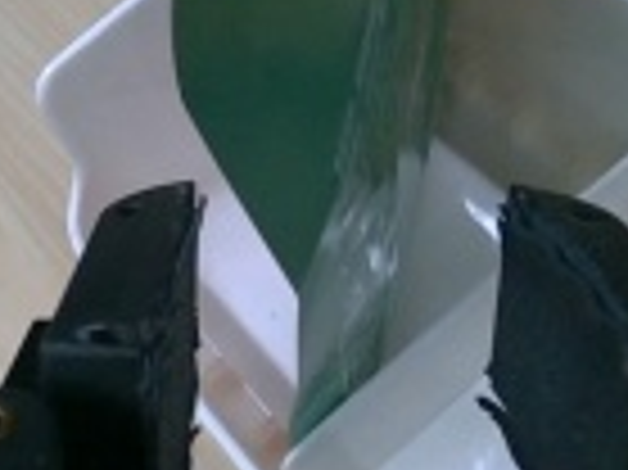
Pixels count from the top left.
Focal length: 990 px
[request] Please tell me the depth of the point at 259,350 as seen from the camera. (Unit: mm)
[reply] Around 311 mm.
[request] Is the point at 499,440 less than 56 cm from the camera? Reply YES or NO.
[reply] YES
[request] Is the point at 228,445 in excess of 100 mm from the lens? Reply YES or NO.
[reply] YES
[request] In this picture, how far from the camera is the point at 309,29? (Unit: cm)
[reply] The depth is 14.0 cm.
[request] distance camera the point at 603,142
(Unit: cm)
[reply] It's roughly 27.9 cm from the lens.
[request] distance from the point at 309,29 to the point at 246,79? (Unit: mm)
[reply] Straight line: 17 mm.
